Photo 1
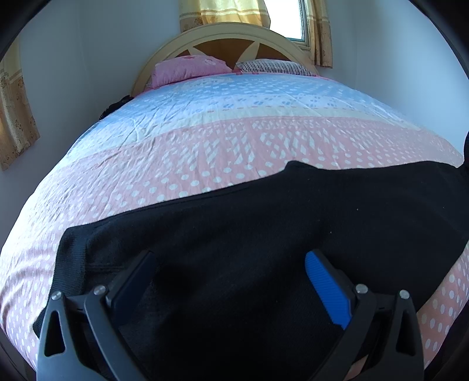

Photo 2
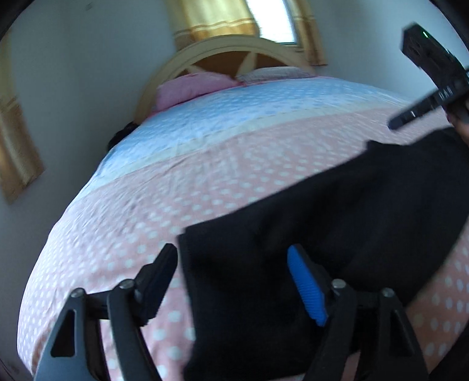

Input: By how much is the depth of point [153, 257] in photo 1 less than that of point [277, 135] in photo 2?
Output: 8.7 inches
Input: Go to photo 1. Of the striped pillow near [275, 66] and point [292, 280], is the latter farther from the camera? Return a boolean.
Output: false
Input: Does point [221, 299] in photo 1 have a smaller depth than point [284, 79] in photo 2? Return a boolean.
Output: true
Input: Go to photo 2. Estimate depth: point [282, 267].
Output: 4.3 inches
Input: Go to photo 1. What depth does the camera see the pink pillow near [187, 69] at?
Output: 39.4 inches
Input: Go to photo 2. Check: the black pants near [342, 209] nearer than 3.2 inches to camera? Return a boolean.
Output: false
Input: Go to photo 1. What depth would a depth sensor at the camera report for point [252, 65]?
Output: 45.0 inches
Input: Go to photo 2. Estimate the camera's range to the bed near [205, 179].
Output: 10.0 inches
